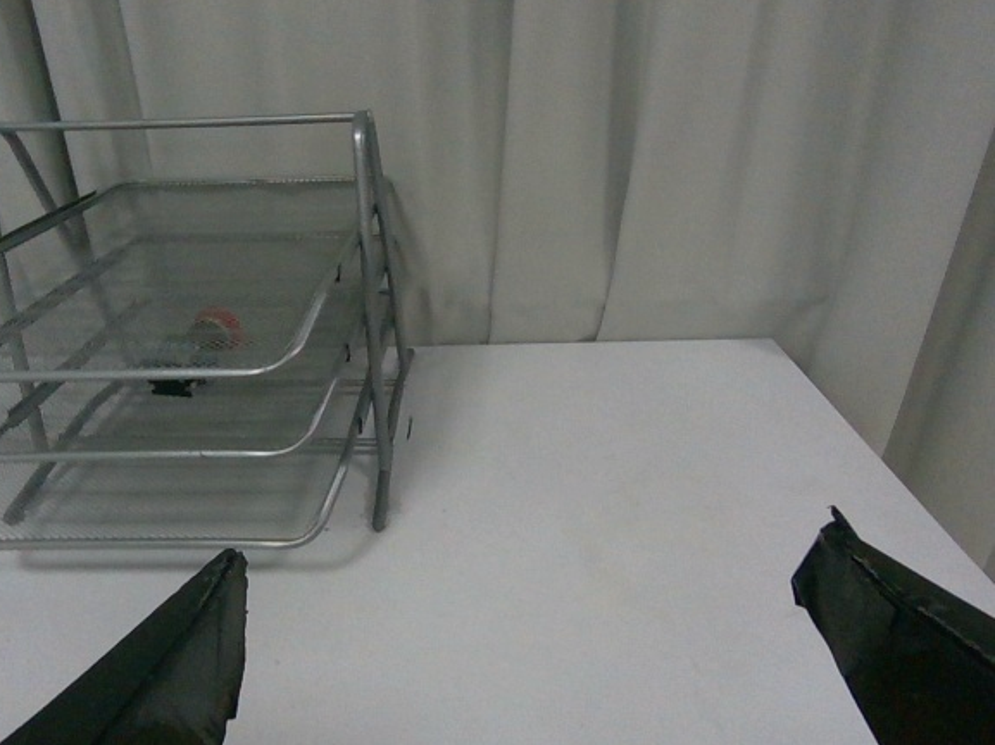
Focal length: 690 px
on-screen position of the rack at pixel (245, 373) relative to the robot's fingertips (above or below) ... above
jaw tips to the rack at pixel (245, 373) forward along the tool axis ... 25 cm
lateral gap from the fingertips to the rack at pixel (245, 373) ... left by 12 cm
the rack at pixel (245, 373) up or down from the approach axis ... down
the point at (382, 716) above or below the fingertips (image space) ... below
